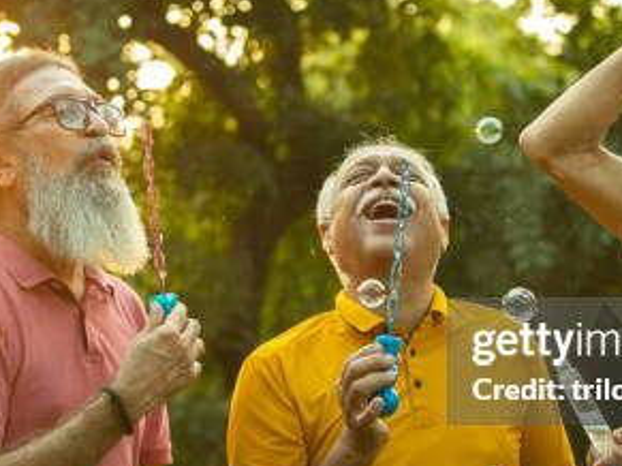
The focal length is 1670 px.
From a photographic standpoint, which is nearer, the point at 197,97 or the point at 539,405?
the point at 539,405

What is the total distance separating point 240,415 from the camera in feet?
9.37

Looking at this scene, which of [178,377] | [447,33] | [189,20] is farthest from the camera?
[447,33]

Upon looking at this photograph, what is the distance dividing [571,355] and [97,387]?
2.41 metres

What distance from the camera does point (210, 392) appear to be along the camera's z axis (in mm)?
7689

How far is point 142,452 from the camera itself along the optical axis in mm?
2878

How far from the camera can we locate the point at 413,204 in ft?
9.82

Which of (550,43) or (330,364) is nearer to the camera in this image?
(330,364)

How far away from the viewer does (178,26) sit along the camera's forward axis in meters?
7.18

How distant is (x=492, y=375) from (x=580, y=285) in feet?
13.1

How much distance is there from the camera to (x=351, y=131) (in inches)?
298

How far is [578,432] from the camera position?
6.54 m

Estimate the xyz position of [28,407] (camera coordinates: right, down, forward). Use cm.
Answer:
(-42, 26, 249)

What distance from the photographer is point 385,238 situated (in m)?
2.95

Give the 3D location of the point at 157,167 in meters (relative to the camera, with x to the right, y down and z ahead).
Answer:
(-0.71, -0.30, 7.68)

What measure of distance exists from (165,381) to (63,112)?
0.58 meters

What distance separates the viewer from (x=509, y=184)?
21.9 ft

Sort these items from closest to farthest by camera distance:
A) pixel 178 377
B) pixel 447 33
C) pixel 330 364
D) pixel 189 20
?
pixel 178 377 → pixel 330 364 → pixel 189 20 → pixel 447 33

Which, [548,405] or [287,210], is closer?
[548,405]

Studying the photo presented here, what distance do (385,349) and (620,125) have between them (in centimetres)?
459

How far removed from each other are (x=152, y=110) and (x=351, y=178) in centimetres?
432

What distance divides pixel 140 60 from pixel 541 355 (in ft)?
13.2

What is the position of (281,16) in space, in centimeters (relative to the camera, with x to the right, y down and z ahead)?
(-13, -97, 745)
